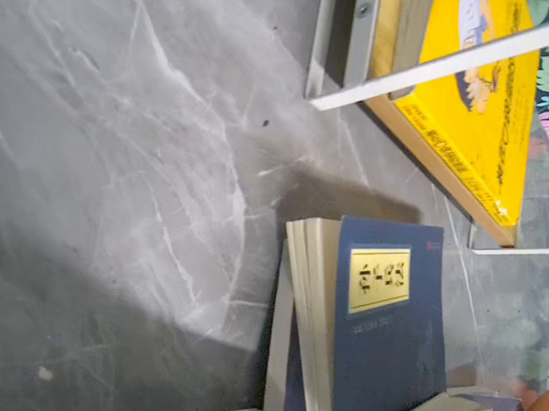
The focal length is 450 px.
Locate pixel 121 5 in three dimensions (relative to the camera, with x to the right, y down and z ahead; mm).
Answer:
(-59, -70, 175)

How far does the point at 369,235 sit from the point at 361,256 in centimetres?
1.4

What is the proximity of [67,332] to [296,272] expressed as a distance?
0.112 metres

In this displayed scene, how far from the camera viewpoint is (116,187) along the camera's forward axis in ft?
0.543

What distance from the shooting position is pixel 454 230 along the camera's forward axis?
445mm

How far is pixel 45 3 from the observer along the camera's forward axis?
0.492ft

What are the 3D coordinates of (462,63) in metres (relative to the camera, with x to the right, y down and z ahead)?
(0.076, -0.053, 0.219)

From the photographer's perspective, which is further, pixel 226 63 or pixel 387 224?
pixel 387 224

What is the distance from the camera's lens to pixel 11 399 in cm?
12.7

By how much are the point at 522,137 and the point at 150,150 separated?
33.6cm

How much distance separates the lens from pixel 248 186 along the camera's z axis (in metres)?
0.226

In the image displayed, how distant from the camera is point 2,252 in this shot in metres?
0.130

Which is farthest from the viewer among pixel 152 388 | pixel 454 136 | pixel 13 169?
pixel 454 136

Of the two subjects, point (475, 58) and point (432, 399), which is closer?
point (475, 58)

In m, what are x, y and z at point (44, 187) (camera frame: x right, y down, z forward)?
(-0.078, -0.006, 0.143)

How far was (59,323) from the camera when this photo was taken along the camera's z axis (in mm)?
143

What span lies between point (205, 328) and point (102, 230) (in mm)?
66

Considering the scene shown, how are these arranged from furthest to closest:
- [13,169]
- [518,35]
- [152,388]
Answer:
[518,35] > [152,388] > [13,169]

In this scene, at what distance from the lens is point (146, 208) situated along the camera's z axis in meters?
0.176

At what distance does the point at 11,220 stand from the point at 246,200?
114 millimetres

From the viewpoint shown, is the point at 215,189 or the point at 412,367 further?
the point at 412,367

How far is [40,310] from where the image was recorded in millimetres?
138

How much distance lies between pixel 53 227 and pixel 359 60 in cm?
17.1
